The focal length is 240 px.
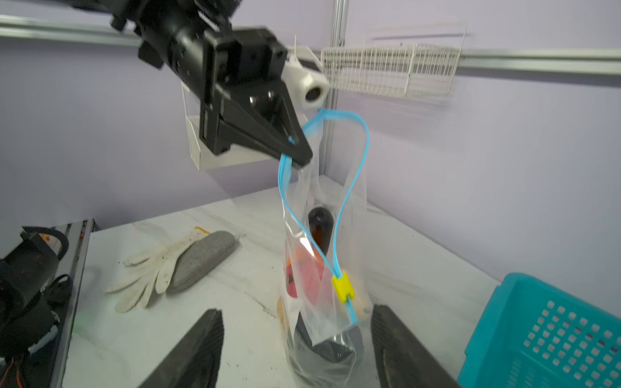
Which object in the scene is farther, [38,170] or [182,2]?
[38,170]

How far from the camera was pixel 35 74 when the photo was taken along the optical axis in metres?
0.423

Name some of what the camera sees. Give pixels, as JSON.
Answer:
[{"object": "zipper", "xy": [367, 139]}]

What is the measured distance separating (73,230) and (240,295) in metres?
0.456

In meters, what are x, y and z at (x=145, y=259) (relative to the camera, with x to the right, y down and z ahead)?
(-0.338, 0.125, 0.472)

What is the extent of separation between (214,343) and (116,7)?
249mm

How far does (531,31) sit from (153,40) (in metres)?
0.579

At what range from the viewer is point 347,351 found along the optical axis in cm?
23.0

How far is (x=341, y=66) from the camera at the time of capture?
0.766 meters

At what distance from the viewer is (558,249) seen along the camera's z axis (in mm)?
464

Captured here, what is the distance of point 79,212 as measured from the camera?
0.550 m

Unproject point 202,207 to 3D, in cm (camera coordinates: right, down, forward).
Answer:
(-30.8, 3.4, 66.0)

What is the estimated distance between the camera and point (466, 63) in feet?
1.594

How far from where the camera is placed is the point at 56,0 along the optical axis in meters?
0.176

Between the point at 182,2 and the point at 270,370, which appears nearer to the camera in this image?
the point at 182,2

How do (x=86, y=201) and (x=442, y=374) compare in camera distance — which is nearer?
(x=442, y=374)

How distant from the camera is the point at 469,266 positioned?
21.80 inches

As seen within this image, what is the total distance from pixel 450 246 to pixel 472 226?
0.077 meters
